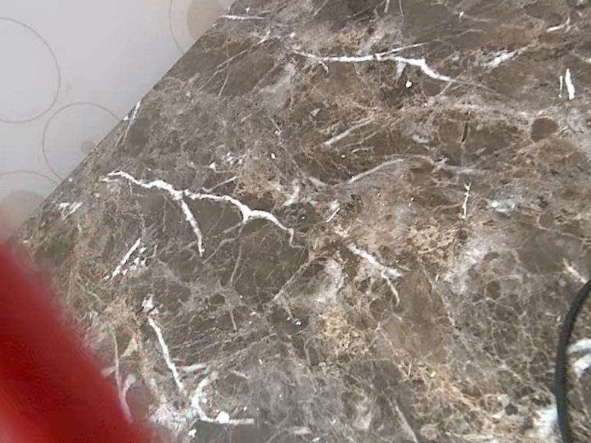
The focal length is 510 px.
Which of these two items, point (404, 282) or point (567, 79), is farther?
point (567, 79)

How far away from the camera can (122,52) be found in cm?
69.9

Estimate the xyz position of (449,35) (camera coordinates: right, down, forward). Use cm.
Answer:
(12.1, -13.1, 40.7)

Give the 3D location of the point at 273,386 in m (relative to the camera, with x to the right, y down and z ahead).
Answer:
(-0.012, 0.092, 0.293)

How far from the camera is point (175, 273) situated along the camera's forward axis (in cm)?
41.2

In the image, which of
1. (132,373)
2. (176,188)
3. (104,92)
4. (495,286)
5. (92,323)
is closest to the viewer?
(495,286)

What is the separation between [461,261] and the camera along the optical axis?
0.277 metres

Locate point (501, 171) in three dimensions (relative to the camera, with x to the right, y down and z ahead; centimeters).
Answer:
(12.4, -2.6, 30.1)

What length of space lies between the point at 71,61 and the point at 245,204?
379 millimetres

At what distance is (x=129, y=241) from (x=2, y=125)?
0.282 m

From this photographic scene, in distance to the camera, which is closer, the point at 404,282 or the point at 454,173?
the point at 404,282

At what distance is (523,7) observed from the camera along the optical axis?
14.97 inches

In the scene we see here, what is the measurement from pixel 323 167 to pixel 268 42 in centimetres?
22.3

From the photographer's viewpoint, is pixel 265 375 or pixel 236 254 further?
pixel 236 254

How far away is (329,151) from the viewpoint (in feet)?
1.312

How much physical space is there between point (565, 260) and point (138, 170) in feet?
1.405

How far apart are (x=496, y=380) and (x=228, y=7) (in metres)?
0.577

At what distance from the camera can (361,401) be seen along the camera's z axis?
25.6cm

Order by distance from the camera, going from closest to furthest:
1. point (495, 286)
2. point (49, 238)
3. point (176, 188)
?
point (495, 286) → point (176, 188) → point (49, 238)

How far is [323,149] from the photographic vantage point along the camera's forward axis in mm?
406

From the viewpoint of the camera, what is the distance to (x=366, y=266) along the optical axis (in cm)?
31.0

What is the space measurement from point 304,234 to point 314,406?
0.124 meters

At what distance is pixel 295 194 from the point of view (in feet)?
1.285
